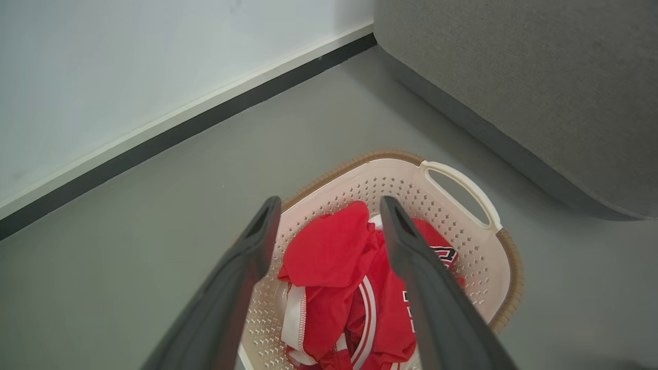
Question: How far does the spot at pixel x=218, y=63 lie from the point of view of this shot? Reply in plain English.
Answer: It's roughly 47.4cm from the lens.

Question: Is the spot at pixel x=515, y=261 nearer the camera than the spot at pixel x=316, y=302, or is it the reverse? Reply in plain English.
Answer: The closer one is the spot at pixel x=515, y=261.

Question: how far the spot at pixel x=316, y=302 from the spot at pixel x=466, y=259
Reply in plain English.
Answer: They're about 20.5cm apart.

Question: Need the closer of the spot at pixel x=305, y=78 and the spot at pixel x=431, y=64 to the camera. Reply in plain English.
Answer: That's the spot at pixel x=431, y=64.

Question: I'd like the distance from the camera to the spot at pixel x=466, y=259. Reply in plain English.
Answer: The spot at pixel x=466, y=259 sits about 32.6cm away.

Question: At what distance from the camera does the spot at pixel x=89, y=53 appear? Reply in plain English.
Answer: I'd estimate 35.0cm.

